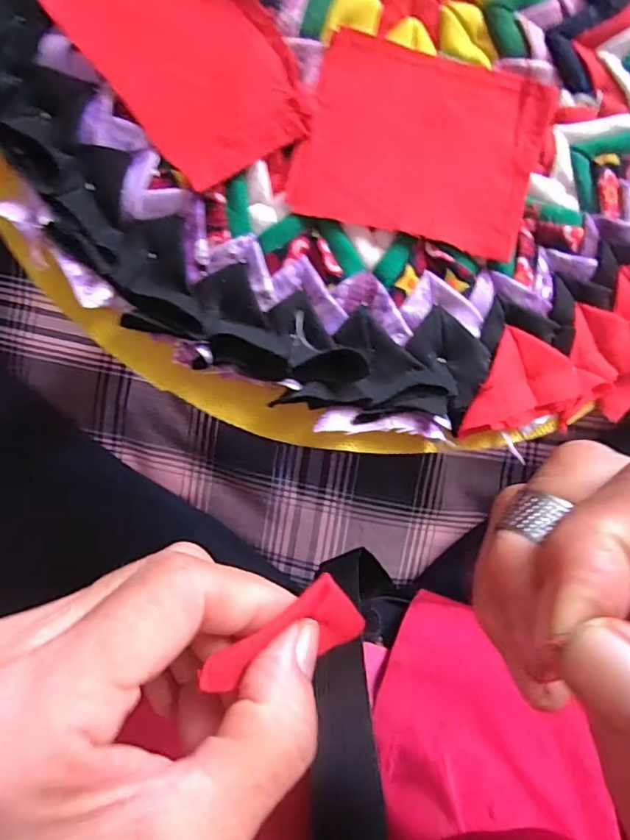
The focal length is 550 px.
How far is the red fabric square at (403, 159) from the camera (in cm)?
17.0
